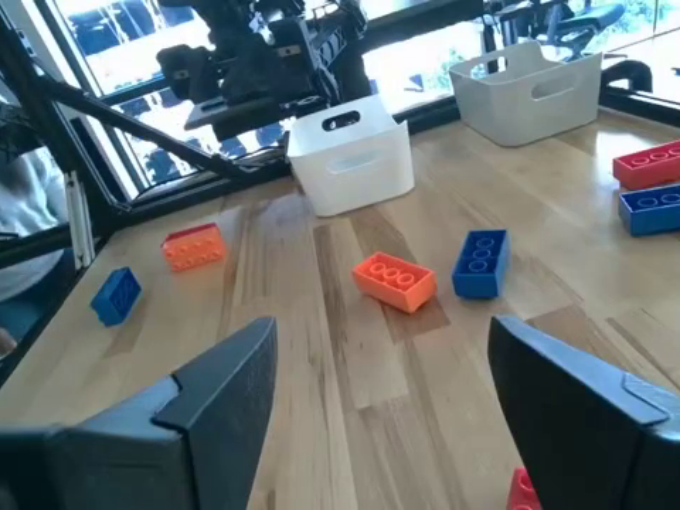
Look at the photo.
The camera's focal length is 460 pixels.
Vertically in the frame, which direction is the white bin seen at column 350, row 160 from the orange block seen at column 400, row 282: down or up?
up
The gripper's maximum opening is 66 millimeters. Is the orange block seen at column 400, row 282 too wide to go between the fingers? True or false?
false
